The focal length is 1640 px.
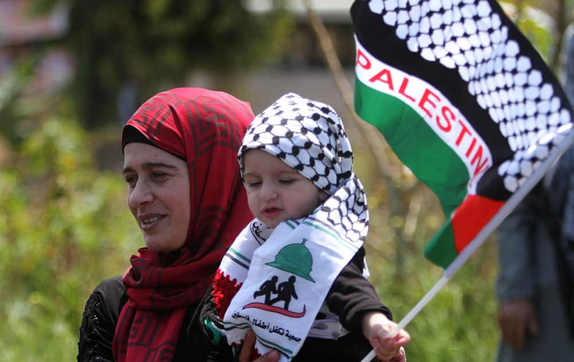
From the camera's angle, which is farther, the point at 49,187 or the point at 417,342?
the point at 49,187

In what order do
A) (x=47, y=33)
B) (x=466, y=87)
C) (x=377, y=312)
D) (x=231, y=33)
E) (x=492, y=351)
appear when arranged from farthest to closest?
(x=47, y=33) → (x=231, y=33) → (x=492, y=351) → (x=466, y=87) → (x=377, y=312)

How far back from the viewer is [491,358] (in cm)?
946

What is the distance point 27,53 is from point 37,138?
85.4 feet

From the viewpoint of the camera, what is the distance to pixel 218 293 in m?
4.07

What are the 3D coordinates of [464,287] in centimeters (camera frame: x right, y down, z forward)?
(114, 69, 1058)

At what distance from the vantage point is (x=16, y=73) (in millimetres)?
34906

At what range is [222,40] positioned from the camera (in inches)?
1196

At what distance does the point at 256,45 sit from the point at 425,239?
19177mm

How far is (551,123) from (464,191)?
37 cm

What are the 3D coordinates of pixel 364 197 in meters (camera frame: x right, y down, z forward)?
(0.19, 0.04, 3.99)

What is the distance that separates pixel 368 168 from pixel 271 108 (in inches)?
477

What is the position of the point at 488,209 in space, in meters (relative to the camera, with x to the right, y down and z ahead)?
(0.49, 0.07, 4.01)

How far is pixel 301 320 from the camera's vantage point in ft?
12.2

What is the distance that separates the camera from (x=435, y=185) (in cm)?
453

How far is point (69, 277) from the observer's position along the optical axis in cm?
1100

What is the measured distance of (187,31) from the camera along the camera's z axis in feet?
98.4

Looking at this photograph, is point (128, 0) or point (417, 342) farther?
point (128, 0)

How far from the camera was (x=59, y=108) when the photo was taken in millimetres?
34344

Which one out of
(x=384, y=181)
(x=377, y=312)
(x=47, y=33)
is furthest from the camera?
(x=47, y=33)

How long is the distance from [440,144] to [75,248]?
7.65 m

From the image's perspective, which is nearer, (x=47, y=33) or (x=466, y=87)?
(x=466, y=87)

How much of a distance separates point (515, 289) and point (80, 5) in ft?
86.5
